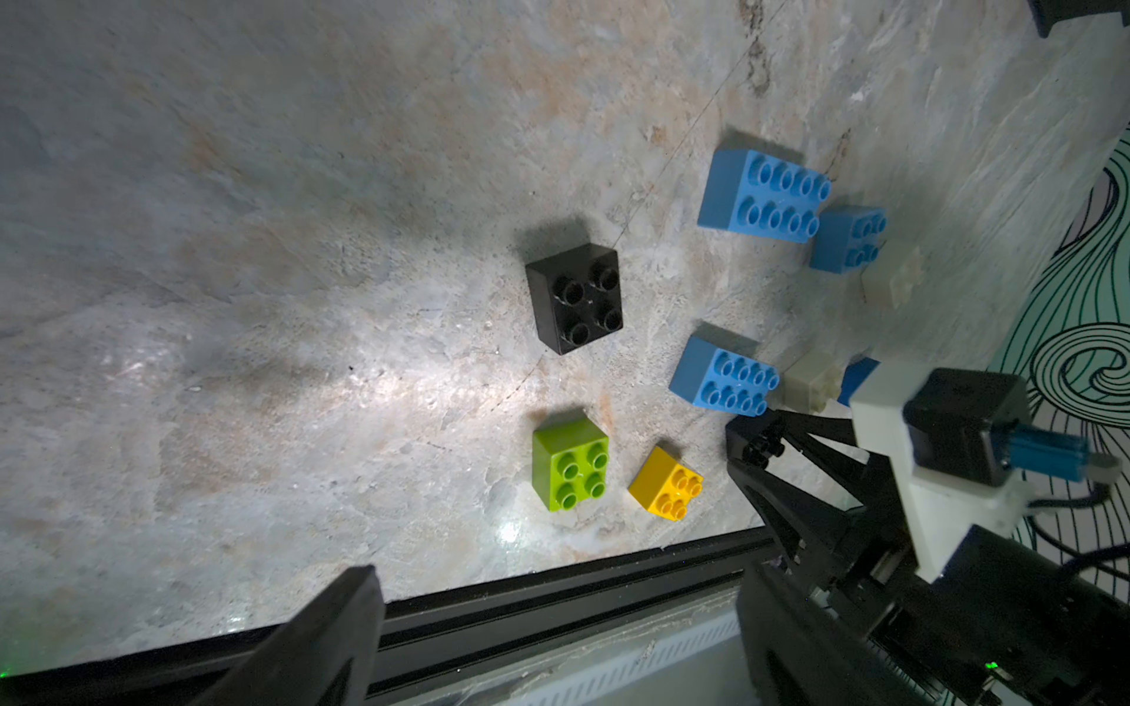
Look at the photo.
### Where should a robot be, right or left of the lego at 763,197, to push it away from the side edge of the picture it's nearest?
right

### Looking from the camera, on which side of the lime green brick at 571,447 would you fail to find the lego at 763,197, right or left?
left

